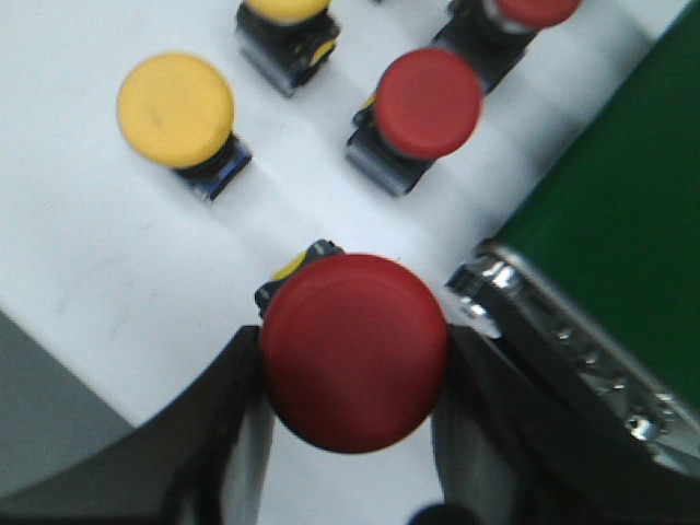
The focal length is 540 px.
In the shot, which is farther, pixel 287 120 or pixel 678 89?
pixel 287 120

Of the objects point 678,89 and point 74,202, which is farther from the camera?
point 74,202

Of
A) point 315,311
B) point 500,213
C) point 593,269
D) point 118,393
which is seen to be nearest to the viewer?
point 315,311

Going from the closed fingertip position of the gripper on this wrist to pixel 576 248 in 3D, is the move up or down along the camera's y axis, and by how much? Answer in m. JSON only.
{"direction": "up", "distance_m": 0.030}

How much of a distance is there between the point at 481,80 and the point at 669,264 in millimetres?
110

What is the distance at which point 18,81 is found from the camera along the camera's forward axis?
0.811 ft

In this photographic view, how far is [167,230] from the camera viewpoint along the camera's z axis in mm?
249

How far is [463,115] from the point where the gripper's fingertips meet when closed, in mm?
115

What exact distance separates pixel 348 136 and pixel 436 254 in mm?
72

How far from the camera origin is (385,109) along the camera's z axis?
19.0 centimetres

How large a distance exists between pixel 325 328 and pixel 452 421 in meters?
0.031

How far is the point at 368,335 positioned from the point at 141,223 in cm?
17.9

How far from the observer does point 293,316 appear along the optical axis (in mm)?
102

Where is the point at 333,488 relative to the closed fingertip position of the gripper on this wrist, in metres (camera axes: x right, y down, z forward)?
(-0.008, 0.080, 0.132)

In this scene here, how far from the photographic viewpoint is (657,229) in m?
0.203

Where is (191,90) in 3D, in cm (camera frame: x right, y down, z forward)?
(-5.4, -5.1, 18.5)

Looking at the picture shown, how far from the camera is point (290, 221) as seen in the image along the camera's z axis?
0.257 meters

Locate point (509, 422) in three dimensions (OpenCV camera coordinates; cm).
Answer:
(2.2, 2.5, 7.5)

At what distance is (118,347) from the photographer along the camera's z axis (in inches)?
9.53

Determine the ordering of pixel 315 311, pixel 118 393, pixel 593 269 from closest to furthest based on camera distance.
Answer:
pixel 315 311 < pixel 593 269 < pixel 118 393

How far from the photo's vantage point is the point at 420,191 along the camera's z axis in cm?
26.6

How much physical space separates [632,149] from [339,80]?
0.441 ft

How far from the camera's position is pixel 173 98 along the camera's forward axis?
7.23 inches

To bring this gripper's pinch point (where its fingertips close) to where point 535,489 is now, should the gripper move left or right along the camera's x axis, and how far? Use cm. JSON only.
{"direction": "right", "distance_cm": 2.2}

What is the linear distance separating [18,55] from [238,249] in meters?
0.133

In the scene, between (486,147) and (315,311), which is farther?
(486,147)

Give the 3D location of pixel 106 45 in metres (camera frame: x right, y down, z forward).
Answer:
(-0.114, -0.091, 0.254)
